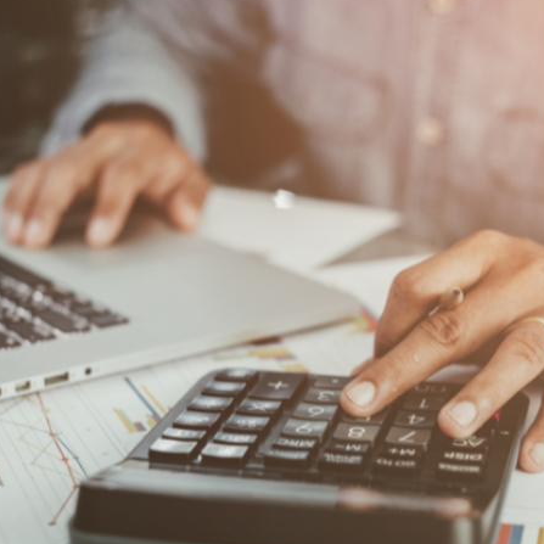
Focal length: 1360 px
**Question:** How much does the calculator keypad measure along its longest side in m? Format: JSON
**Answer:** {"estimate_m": 0.128}

